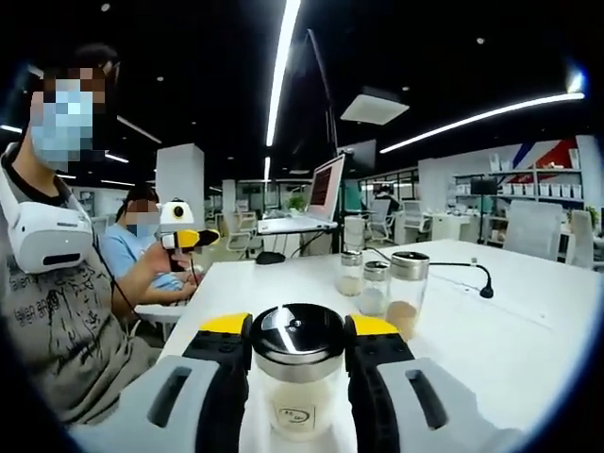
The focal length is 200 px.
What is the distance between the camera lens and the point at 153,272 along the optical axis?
353 millimetres

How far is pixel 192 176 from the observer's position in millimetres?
4289

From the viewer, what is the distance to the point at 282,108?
10.450ft

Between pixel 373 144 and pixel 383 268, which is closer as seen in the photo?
pixel 383 268

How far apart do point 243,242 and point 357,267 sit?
99.33 inches

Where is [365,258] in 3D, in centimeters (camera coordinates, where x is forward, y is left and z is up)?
(67.4, -23.4, -11.6)

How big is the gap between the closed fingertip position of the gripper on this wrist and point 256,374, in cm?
14.2

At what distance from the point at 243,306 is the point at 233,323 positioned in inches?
11.75

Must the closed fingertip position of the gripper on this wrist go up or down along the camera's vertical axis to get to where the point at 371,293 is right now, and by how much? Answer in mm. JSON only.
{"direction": "down", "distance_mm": 57}

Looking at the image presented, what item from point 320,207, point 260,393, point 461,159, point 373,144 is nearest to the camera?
point 260,393

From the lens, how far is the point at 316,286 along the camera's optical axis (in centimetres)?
45.7

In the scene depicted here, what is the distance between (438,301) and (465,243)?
29.03 inches

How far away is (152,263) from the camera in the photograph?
0.349m

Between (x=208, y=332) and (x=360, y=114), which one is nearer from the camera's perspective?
(x=208, y=332)

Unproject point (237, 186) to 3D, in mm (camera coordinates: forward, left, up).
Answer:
(5419, 1780, 1117)

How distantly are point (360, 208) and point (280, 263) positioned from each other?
1.513 metres

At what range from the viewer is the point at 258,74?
213.5 centimetres

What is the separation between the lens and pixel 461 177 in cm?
364.4

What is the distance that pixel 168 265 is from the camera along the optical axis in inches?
14.27

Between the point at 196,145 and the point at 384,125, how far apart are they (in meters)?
4.560

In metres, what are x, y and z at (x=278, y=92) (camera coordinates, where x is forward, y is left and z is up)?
(2.313, 0.291, 1.859)

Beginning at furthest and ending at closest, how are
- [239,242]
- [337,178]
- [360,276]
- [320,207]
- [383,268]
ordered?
1. [239,242]
2. [320,207]
3. [337,178]
4. [360,276]
5. [383,268]

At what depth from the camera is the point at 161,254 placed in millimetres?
355

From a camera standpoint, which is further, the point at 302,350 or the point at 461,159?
the point at 461,159

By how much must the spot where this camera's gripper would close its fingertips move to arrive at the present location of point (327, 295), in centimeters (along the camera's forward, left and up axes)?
(27.5, -4.7, -9.4)

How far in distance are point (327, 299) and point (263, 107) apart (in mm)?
3594

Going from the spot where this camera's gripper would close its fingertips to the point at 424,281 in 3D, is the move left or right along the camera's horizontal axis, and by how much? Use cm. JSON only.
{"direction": "right", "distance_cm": 14.8}
